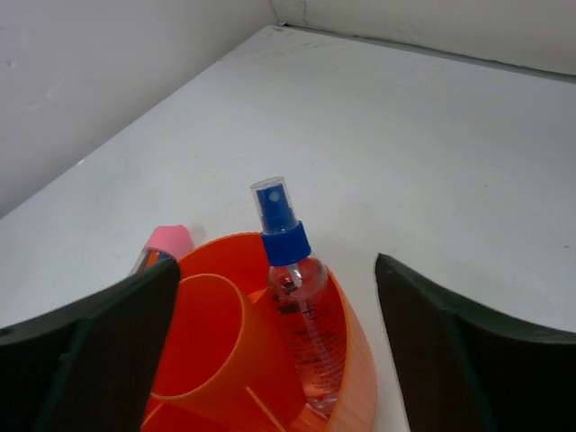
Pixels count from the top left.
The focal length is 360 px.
**Question:** Depth check: which is nearer the camera, point (146,128) or point (367,76)?
**Answer:** point (367,76)

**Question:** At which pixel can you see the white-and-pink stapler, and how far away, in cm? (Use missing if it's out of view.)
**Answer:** missing

